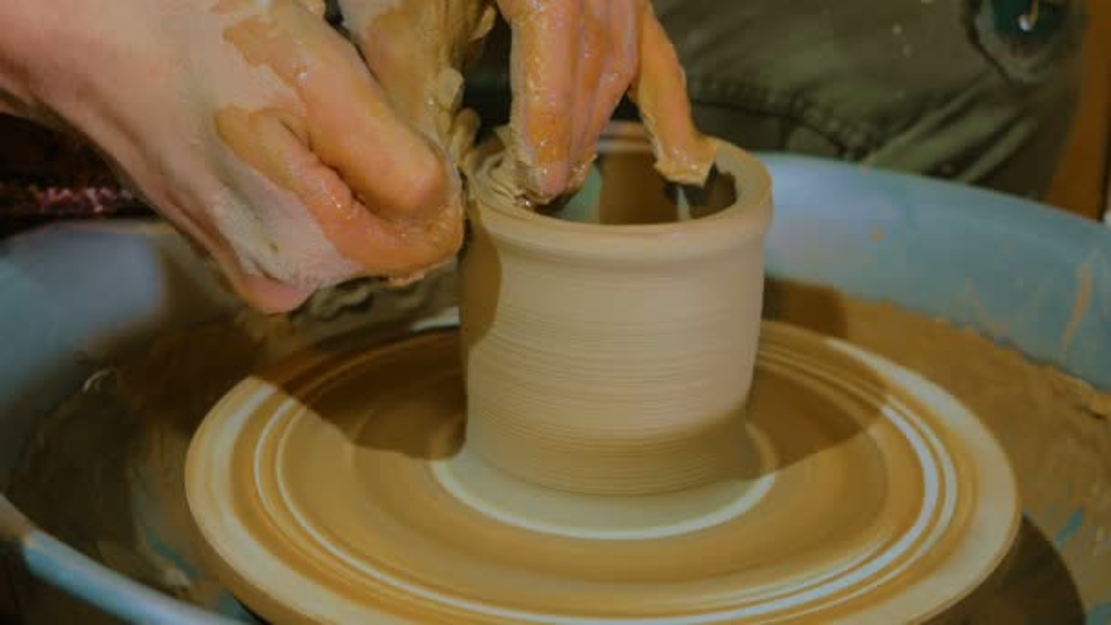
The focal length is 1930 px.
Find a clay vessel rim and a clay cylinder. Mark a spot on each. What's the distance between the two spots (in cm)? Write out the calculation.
Clay vessel rim: at (634, 236), depth: about 66.4 cm
Clay cylinder: at (614, 324), depth: about 67.5 cm
Offset in the image plane: about 3.1 cm
Depth offset = 67.5 - 66.4 = 1.1 cm
Total distance = sqrt(offset in the image plane^2 + depth offset^2) = sqrt(3.1^2 + 1.1^2) = 3.3 cm
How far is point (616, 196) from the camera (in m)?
0.780
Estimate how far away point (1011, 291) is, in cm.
87.7
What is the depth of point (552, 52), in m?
0.670
